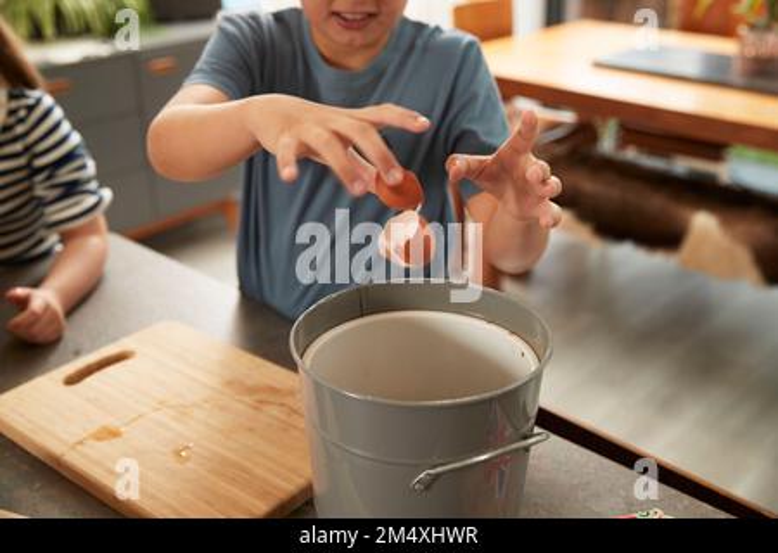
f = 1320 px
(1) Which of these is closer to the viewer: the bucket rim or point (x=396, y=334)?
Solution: The bucket rim
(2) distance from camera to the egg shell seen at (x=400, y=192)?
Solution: 114 cm
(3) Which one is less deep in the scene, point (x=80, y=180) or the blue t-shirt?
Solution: The blue t-shirt
